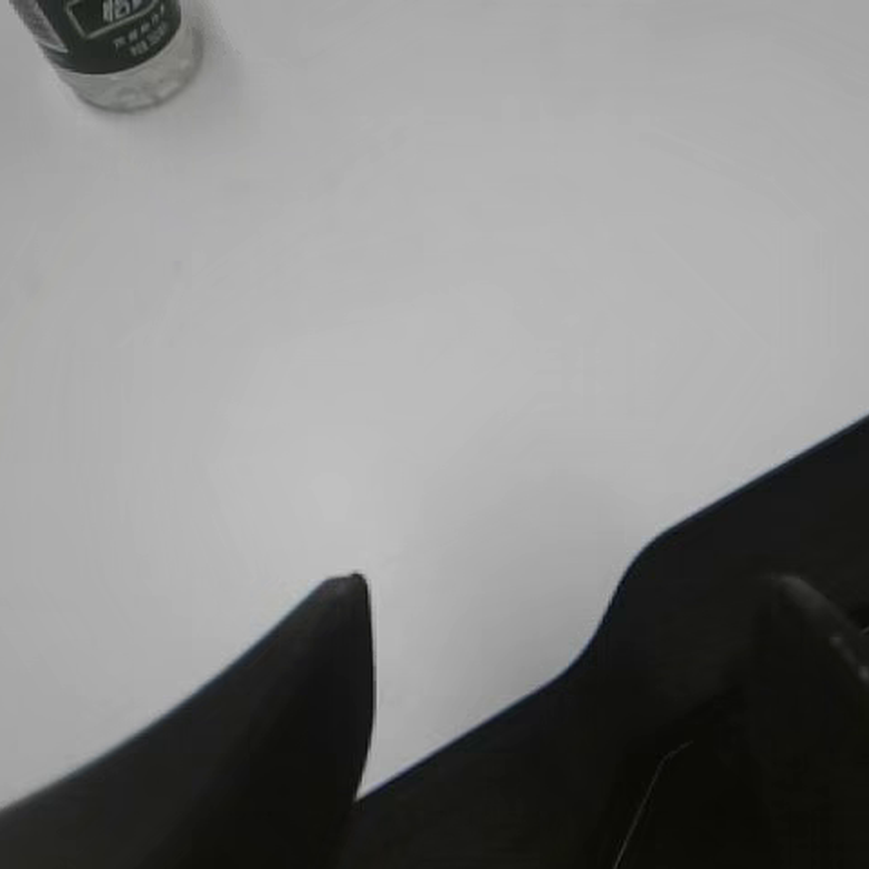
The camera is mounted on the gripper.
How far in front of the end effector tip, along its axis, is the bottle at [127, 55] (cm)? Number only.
28.3
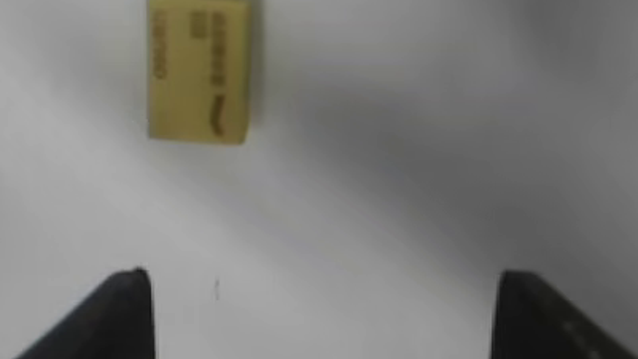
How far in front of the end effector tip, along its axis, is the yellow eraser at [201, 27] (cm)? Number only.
6.2
